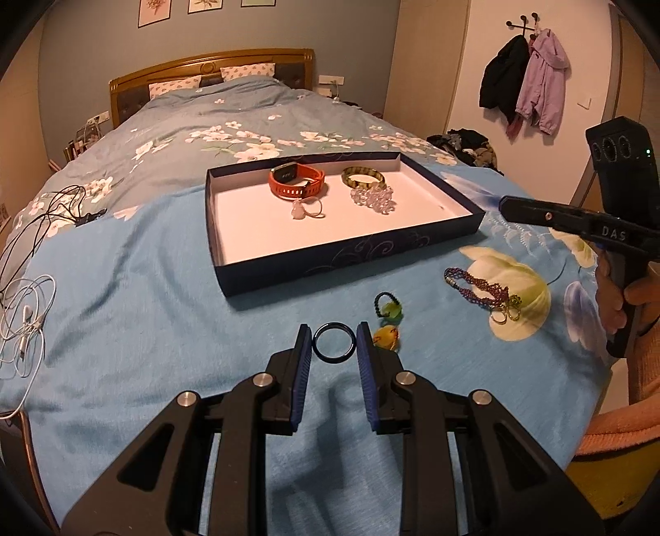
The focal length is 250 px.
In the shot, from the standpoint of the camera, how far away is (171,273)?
0.623 feet

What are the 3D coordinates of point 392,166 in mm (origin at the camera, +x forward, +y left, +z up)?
(384, -98, 163)

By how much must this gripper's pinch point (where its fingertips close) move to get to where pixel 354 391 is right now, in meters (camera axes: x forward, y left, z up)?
(0.011, -0.013, -0.041)

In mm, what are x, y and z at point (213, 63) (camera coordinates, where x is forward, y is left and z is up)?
(1375, 957, 1632)

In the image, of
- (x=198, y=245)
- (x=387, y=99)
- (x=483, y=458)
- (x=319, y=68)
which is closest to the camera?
(x=483, y=458)

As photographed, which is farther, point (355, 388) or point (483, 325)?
point (483, 325)

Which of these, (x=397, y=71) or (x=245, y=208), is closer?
(x=245, y=208)

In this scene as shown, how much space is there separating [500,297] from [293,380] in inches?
8.67

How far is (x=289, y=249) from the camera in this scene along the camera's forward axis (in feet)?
0.75

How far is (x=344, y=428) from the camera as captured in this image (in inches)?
4.86

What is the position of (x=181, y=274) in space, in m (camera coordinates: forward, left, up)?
(0.191, 0.130, -0.007)

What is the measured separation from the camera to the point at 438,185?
32.7cm

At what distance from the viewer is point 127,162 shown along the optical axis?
566 mm

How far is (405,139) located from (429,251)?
826 millimetres

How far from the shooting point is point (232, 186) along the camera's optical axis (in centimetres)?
29.6

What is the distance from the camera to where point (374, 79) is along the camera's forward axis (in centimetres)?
205.9

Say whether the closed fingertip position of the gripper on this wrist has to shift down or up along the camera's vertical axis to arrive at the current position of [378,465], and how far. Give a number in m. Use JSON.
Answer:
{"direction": "down", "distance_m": 0.076}

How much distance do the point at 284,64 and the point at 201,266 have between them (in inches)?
86.64

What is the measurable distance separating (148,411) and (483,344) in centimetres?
24.5

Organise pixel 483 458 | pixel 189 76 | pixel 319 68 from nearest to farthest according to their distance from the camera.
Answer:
1. pixel 483 458
2. pixel 189 76
3. pixel 319 68

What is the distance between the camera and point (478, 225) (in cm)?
27.7

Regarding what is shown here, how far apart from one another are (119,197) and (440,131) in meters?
2.19

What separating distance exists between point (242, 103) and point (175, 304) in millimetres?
1573

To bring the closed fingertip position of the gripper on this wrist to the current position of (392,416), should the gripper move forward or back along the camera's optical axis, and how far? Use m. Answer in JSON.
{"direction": "back", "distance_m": 0.064}

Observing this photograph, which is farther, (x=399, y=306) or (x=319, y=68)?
(x=319, y=68)

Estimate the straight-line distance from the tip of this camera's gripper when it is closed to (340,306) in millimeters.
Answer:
58

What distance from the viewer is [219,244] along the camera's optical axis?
22.1cm
